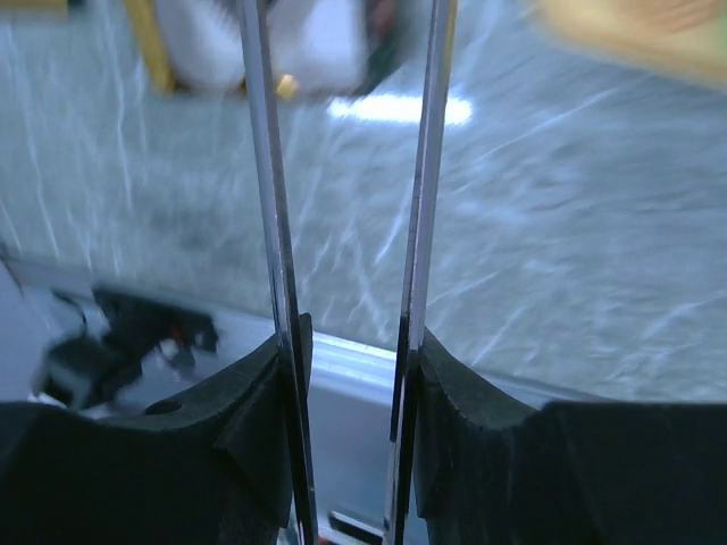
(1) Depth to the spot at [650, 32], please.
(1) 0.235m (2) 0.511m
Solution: (1)
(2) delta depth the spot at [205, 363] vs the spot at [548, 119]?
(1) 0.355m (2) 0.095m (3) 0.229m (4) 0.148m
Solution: (1)
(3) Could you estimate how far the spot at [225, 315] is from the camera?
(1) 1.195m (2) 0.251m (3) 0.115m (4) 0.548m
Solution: (4)
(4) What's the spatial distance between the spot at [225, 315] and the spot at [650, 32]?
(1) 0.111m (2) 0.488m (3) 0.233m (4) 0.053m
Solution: (2)
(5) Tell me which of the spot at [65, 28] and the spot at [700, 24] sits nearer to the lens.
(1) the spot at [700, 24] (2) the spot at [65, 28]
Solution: (1)
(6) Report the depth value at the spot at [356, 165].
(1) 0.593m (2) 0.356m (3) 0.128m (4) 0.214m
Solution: (2)
